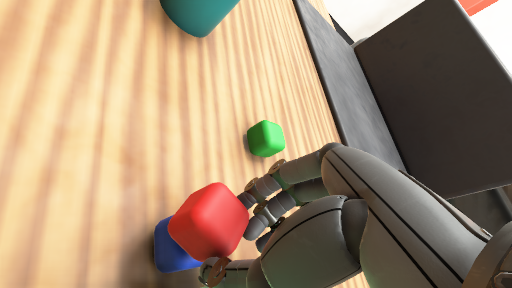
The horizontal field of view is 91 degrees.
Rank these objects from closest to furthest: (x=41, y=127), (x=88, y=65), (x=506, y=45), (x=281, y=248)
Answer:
(x=281, y=248) → (x=41, y=127) → (x=88, y=65) → (x=506, y=45)

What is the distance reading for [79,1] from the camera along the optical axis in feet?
0.671

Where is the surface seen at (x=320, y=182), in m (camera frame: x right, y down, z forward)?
(0.035, 0.021, 0.138)

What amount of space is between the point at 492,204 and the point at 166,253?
1439 mm

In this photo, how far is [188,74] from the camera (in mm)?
263

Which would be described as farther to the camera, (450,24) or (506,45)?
(506,45)

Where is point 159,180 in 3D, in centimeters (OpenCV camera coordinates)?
(-7.3, 2.8, 19.2)

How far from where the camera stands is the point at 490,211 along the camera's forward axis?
1.081 meters

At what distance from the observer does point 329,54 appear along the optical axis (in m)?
0.671

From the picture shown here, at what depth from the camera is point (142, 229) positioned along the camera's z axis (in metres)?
0.169

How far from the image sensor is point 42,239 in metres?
0.131

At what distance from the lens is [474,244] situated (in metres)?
0.055

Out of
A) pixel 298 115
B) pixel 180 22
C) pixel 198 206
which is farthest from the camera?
pixel 298 115

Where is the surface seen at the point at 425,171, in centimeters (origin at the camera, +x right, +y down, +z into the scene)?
(48.5, 7.9, 72.7)

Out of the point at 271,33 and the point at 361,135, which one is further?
the point at 361,135

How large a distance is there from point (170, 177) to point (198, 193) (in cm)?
6.3

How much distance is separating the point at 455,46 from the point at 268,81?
67.9 cm

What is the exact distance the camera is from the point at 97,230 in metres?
0.150

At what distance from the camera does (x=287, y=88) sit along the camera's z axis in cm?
42.7

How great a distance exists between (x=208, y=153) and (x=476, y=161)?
742 mm

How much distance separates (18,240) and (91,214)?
0.108 ft

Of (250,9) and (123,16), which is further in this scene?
(250,9)

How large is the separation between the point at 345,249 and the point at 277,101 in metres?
0.324
